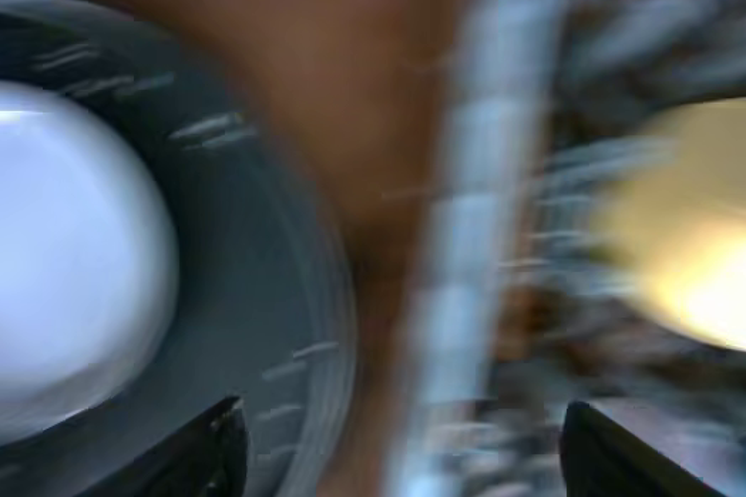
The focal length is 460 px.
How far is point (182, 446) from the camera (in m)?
0.07
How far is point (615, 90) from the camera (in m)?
0.24
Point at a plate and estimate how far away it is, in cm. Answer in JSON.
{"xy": [50, 262], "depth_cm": 27.2}
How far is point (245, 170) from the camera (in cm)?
26.7
